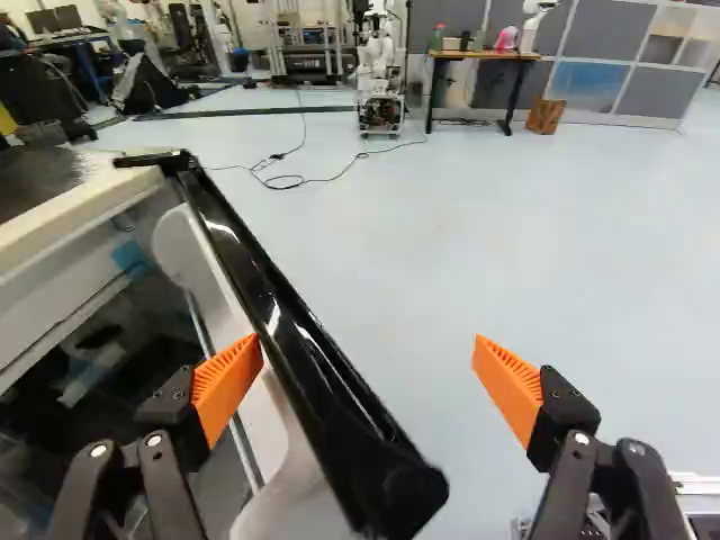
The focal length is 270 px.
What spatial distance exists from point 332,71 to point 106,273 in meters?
5.80

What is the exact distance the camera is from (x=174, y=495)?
83 mm

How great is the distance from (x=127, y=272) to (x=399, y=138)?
3.02 meters

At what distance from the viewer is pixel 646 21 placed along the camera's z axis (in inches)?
100.09

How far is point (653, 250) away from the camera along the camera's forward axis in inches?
59.82

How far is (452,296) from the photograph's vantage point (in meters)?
1.26

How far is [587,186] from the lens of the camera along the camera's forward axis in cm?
208.5

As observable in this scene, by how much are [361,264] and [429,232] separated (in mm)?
510

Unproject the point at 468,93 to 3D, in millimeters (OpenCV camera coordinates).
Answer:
(1152, -2233, 3167)

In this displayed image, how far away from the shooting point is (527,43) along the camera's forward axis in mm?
2518

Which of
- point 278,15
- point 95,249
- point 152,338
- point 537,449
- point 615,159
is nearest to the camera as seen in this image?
point 537,449

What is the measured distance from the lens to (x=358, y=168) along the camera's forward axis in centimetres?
235.7

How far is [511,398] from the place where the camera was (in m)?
0.14

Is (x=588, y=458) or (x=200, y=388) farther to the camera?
(x=200, y=388)

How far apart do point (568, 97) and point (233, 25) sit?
28.309 ft

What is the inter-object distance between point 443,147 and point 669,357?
7.848 ft

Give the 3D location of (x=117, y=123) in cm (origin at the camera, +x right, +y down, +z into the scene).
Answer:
(-351.4, -219.5, 360.2)

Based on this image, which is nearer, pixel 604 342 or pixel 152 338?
pixel 152 338

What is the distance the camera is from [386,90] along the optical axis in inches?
106.18

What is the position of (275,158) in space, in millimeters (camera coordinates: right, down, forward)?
(-917, -1176, 2545)

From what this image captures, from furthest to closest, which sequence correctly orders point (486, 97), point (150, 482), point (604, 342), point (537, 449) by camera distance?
point (486, 97) → point (604, 342) → point (537, 449) → point (150, 482)

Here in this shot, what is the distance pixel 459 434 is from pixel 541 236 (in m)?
1.31

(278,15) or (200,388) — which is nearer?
(200,388)
